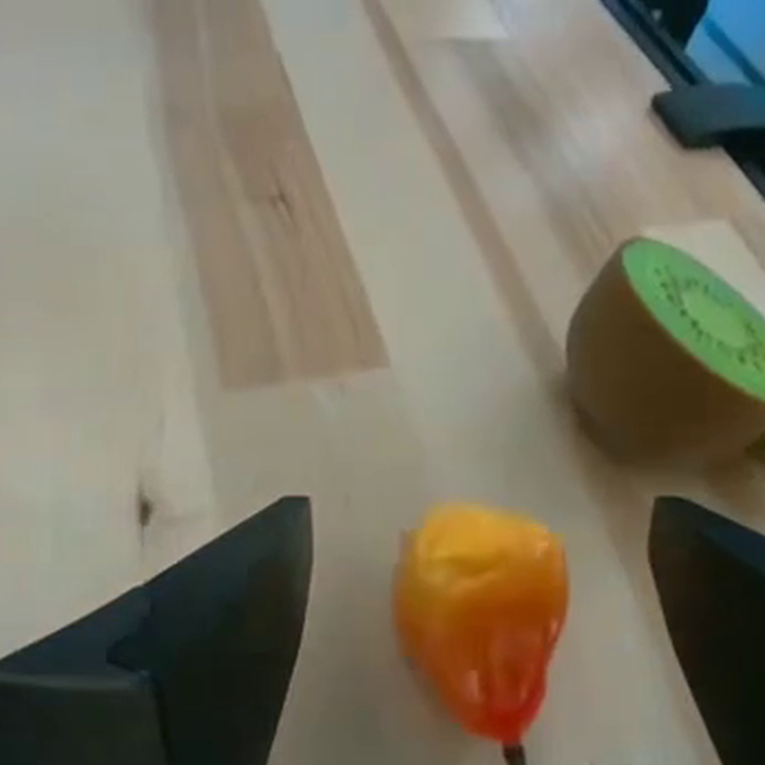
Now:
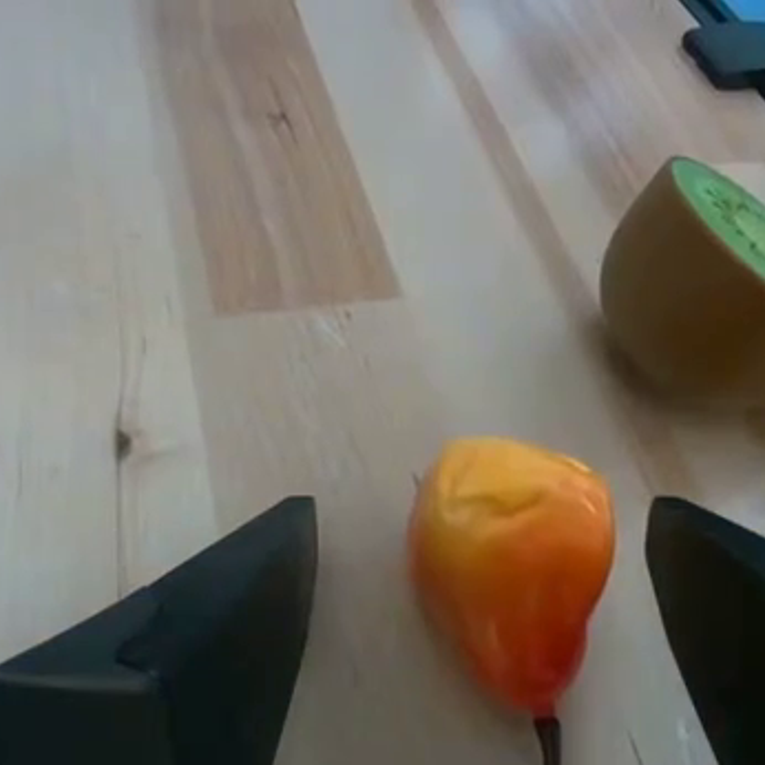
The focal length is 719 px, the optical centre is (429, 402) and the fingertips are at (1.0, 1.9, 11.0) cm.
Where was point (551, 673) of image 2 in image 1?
[516, 708]
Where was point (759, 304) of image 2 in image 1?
[695, 377]
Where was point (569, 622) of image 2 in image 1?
[531, 665]
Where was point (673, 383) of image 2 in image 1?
[631, 442]
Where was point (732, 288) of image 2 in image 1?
[672, 364]
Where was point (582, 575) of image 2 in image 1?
[541, 625]
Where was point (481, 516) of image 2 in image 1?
[452, 576]
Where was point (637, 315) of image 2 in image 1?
[595, 384]
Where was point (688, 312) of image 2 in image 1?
[638, 384]
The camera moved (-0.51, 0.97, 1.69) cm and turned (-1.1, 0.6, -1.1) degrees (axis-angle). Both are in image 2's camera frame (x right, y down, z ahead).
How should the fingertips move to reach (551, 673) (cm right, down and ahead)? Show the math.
Match in image 1: (516, 708)
Lens distortion: small
Corrected for the turn = (516, 708) rotated by (1.1, -0.6, 1.1) degrees = (502, 693)
Shift in x = 502 - 551 = -49 px
Pixels from centre = 502 - 429 = 73 px
Depth = (focal length · move right - pixels from centre · move ahead) / shift = (719 · (-0.51) - 73 · 1.69) / (-49) = (-366.69 - 123.37) / (-49) = -490.06 / (-49) = 10.0 cm
Right of the camera = (x - centre x) · depth / focal length = (551 - 429) · 10.0 / 719 = 1.7 cm
Down from the camera = (y - centre y) · depth / focal length = (673 - 402) · 10.0 / 719 = 3.8 cm
Offset = (right, down, depth) - fingertips = (1.7, 3.8, 10.0) - (1.0, 1.9, 11.0) = (0.7, 1.9, -1.0) cm
Between the fingers? maybe
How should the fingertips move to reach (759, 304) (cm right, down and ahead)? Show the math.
Match in image 1: (695, 377)
Lens distortion: small
Corrected for the turn = (695, 377) rotated by (1.1, -0.6, 1.1) degrees = (687, 368)
Shift in x = 687 - 759 = -72 px
Pixels from centre = 687 - 429 = 258 px
Depth = (focal length · move right - pixels from centre · move ahead) / shift = (719 · (-0.51) - 258 · 1.69) / (-72) = (-366.69 - 436.02) / (-72) = -802.71 / (-72) = 11.1 cm
Right of the camera = (x - centre x) · depth / focal length = (759 - 429) · 11.1 / 719 = 5.1 cm
Down from the camera = (y - centre y) · depth / focal length = (304 - 402) · 11.1 / 719 = -1.5 cm
Offset = (right, down, depth) - fingertips = (5.1, -1.5, 11.1) - (1.0, 1.9, 11.0) = (4.1, -3.4, 0.1) cm
Between the fingers? no
